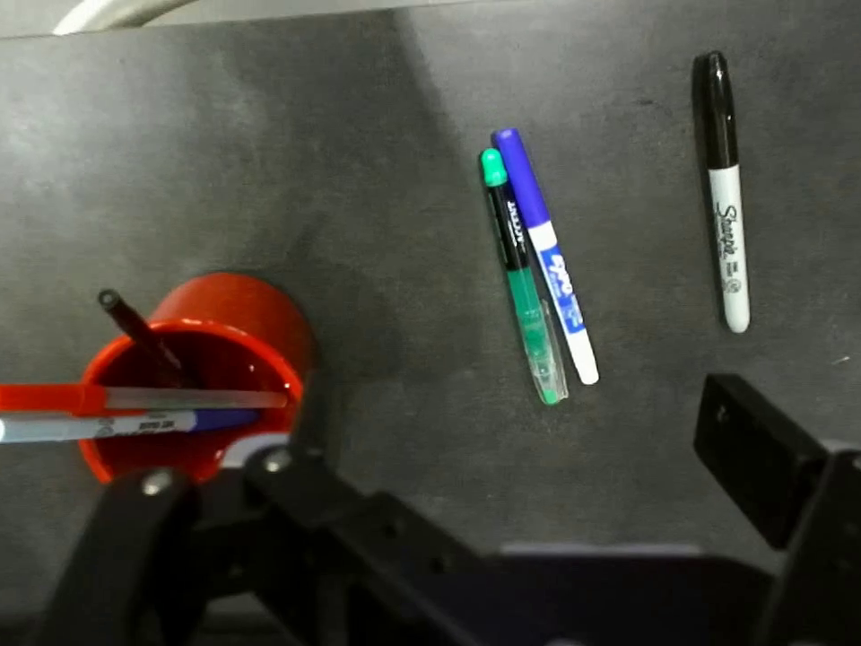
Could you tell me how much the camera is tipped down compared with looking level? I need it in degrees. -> Approx. 69 deg.
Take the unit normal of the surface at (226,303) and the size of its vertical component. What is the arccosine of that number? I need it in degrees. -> Approx. 87 deg.
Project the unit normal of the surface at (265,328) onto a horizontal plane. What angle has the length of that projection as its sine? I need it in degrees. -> Approx. 88 deg.
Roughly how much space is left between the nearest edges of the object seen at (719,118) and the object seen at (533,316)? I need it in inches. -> Approx. 3.2 inches.
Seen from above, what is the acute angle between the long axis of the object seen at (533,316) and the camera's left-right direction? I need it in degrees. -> Approx. 73 deg.
